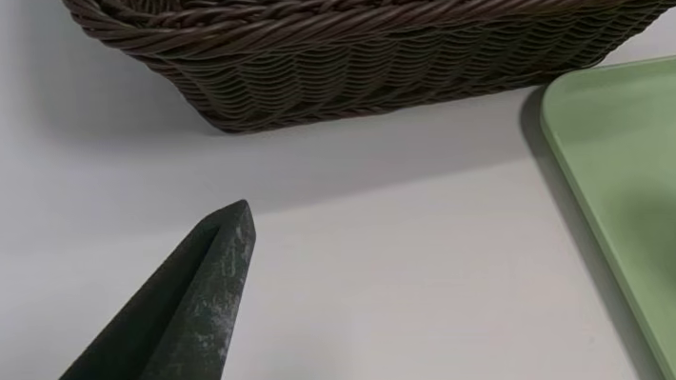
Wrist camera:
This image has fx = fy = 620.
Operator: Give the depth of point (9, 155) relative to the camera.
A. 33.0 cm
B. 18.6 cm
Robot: A.
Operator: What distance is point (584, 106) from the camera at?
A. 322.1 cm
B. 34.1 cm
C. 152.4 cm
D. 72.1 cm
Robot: B.
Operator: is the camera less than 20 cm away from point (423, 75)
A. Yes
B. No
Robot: B.
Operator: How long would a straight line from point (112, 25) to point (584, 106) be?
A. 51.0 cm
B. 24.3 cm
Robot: B.
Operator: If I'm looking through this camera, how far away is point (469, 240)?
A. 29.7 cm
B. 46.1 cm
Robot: A.
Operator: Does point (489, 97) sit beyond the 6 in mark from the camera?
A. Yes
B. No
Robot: A.
